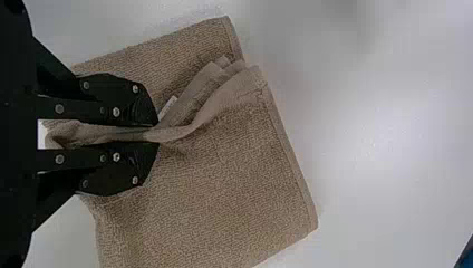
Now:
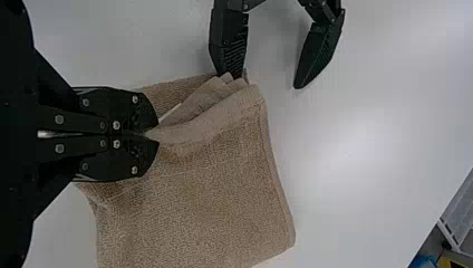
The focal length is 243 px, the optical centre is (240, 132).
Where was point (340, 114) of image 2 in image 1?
[352, 80]
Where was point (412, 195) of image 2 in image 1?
[455, 169]
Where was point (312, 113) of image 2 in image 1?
[318, 81]
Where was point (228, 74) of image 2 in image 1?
moved
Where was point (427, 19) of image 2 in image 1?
out of view
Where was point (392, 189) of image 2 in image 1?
[427, 162]
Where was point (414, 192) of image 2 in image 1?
[457, 165]
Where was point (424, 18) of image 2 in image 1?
out of view
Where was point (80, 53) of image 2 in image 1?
[46, 39]
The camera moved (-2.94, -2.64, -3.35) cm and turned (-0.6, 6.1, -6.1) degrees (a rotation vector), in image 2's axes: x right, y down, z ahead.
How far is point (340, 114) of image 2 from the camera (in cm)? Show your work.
Match in image 1: (352, 80)
Lens distortion: small
With the camera's turn undone = (352, 80) rotated by (0.6, -6.1, 6.1) degrees = (327, 90)
Shift in y = 90 - 114 = -24 px
Pixels from centre = 90 - 132 = -42 px
Depth = (focal length · move down - pixels from centre · move ahead) / shift = (243 · (-2.64) - (-42) · (-3.35)) / (-24) = (-641.52 - 140.7) / (-24) = -782.22 / (-24) = 32.6 cm
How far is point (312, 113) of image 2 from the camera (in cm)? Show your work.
Match in image 1: (318, 81)
Lens distortion: small
With the camera's turn undone = (318, 81) rotated by (0.6, -6.1, 6.1) degrees = (295, 87)
Shift in y = 87 - 113 = -26 px
Pixels from centre = 87 - 132 = -45 px
Depth = (focal length · move down - pixels from centre · move ahead) / shift = (243 · (-2.64) - (-45) · (-3.35)) / (-26) = (-641.52 - 150.75) / (-26) = -792.27 / (-26) = 30.5 cm
